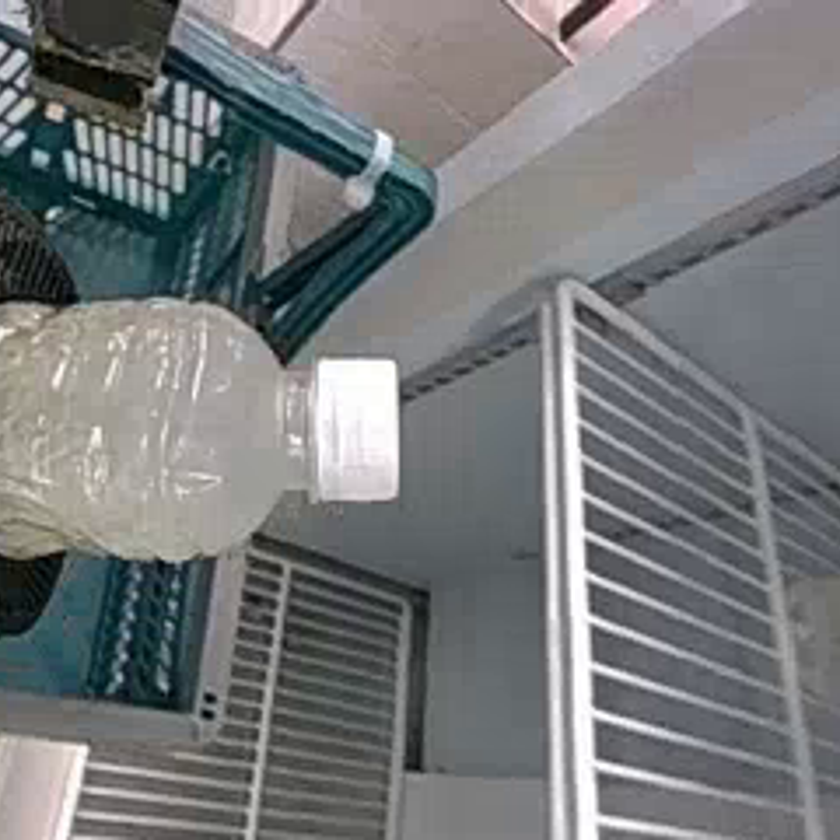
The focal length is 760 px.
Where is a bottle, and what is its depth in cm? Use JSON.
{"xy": [103, 428], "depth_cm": 14.5}
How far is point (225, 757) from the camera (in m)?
0.680
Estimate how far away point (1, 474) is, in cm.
14.6
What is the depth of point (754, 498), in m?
0.400
